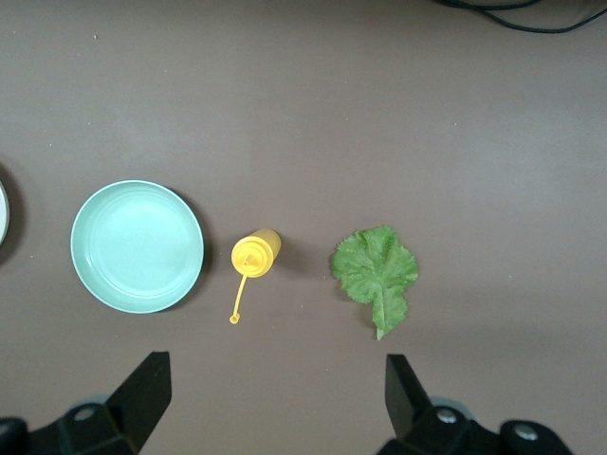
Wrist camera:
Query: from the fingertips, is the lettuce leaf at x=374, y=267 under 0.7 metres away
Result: yes
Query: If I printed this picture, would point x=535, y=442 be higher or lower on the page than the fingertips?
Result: lower
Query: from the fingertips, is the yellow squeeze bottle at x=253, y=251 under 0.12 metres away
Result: no
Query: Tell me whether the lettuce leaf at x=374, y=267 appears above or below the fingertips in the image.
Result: above
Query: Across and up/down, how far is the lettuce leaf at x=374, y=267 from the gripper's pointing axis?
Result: 0.117 metres to the right, 0.043 metres down
